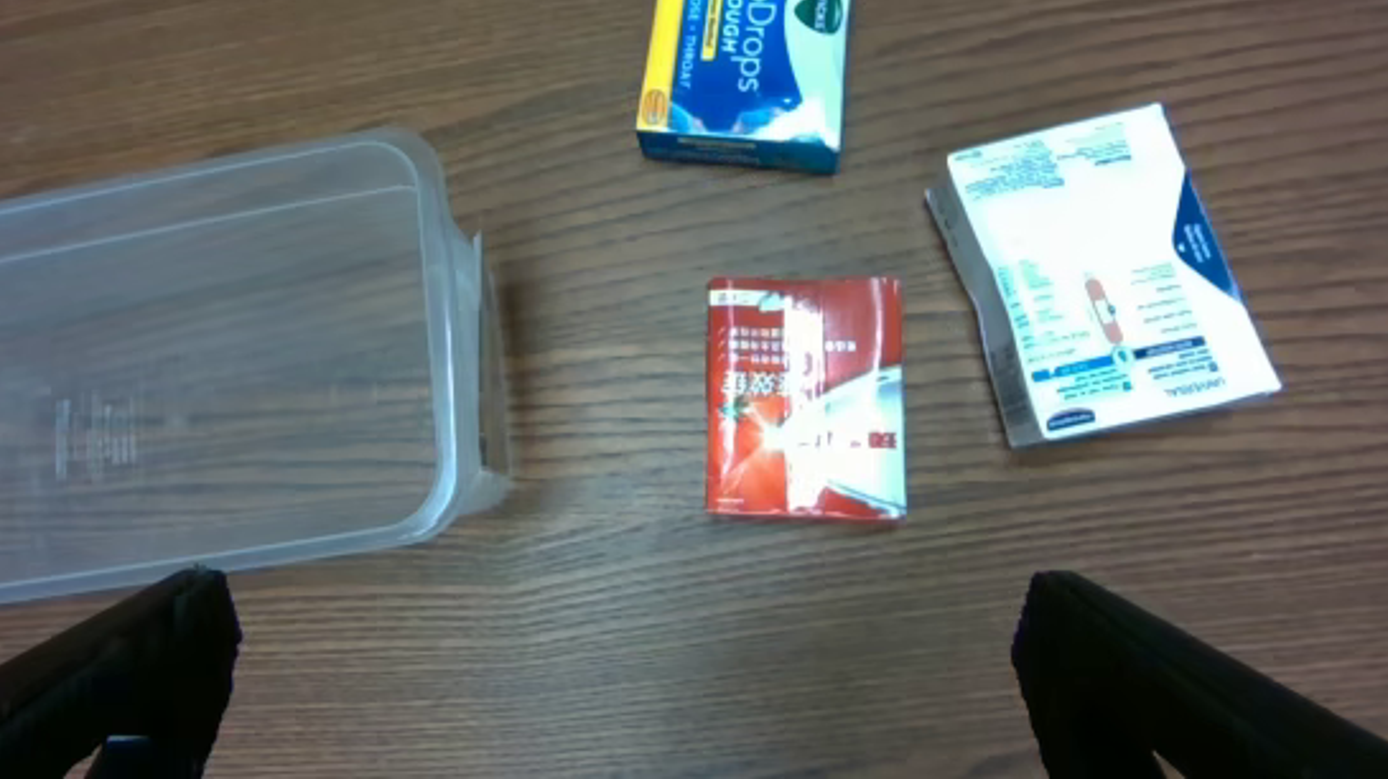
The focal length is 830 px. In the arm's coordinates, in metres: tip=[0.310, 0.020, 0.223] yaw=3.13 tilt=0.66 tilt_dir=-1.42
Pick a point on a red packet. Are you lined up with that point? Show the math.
Red packet: at (806, 334)
Going straight down, the gripper lands at: (691, 538)
Gap right in the image ≈ 0.043 m
Gap up in the image ≈ 0.074 m
Image right, in the arm's axes = (cos(yaw), sin(yaw)) = (cos(3.13), sin(3.13)) = (-1.000, 0.012)
Image up, in the arm's axes = (-sin(yaw), cos(yaw)) = (-0.012, -1.000)
Move = gap right × image right + gap up × image up = 0.043 × (-1.000, 0.012) + 0.074 × (-0.012, -1.000) = (-0.044, -0.073) m
New position = tip + move = (0.310, 0.020) + (-0.044, -0.073) = (0.266, -0.053) m
Length of the move = √((-0.044)² + (-0.073)²) = 0.085 m
Lined up (within 0.02 m)? 0.085 ≥ 0.02, so no
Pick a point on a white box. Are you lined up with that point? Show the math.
White box: at (1121, 342)
Going straight down, the gripper lands at: (691, 538)
Gap right in the image ≈ 0.147 m
Gap up in the image ≈ 0.067 m
Image right, in the arm's axes = (cos(yaw), sin(yaw)) = (cos(3.13), sin(3.13)) = (-1.000, 0.012)
Image up, in the arm's axes = (-sin(yaw), cos(yaw)) = (-0.012, -1.000)
Move = gap right × image right + gap up × image up = 0.147 × (-1.000, 0.012) + 0.067 × (-0.012, -1.000) = (-0.148, -0.065) m
New position = tip + move = (0.310, 0.020) + (-0.148, -0.065) = (0.162, -0.045) m
Length of the move = √((-0.148)² + (-0.065)²) = 0.162 m
Lined up (within 0.02 m)? 0.162 ≥ 0.02, so no
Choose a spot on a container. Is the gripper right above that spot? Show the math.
Container: at (154, 367)
Going straight down, the gripper lands at: (691, 538)
Gap right in the image ≈ -0.242 m
Gap up in the image ≈ 0.071 m
Image right, in the arm's axes = (cos(yaw), sin(yaw)) = (cos(3.13), sin(3.13)) = (-1.000, 0.012)
Image up, in the arm's axes = (-sin(yaw), cos(yaw)) = (-0.012, -1.000)
Move = gap right × image right + gap up × image up = -0.242 × (-1.000, 0.012) + 0.071 × (-0.012, -1.000) = (0.241, -0.074) m
New position = tip + move = (0.310, 0.020) + (0.241, -0.074) = (0.551, -0.054) m
Length of the move = √(0.241² + (-0.074)²) = 0.252 m
Lined up (within 0.02 m)? 0.252 ≥ 0.02, so no
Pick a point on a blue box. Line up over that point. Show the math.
Blue box: at (742, 92)
Going straight down, the gripper lands at: (691, 538)
Gap right in the image ≈ 0.023 m
Gap up in the image ≈ 0.172 m
Image right, in the arm's axes = (cos(yaw), sin(yaw)) = (cos(3.13), sin(3.13)) = (-1.000, 0.012)
Image up, in the arm's axes = (-sin(yaw), cos(yaw)) = (-0.012, -1.000)
Move = gap right × image right + gap up × image up = 0.023 × (-1.000, 0.012) + 0.172 × (-0.012, -1.000) = (-0.025, -0.172) m
New position = tip + move = (0.310, 0.020) + (-0.025, -0.172) = (0.285, -0.152) m
Length of the move = √((-0.025)² + (-0.172)²) = 0.174 m
Lined up already (within 0.02 m)? 0.174 ≥ 0.02, so no
